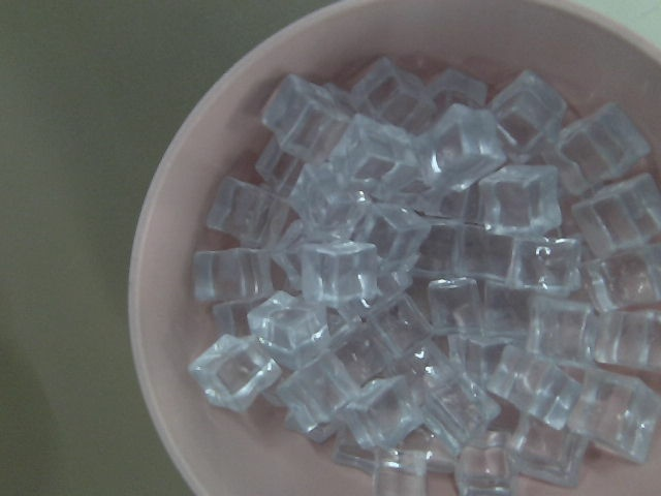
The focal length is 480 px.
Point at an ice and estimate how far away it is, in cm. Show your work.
Location: (336, 271)
Edge pixels: (300, 275), (377, 272)
Span in pixels = sqrt((377 - 300)^2 + (275 - 272)^2) = 77 px
Physical span ≈ 2.9 cm
Depth = focal length * physical span / span in pixels = 480 * 2.9 / 77 = 18.1 cm
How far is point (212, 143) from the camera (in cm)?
16.5
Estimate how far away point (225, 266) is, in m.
0.185
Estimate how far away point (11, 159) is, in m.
0.276
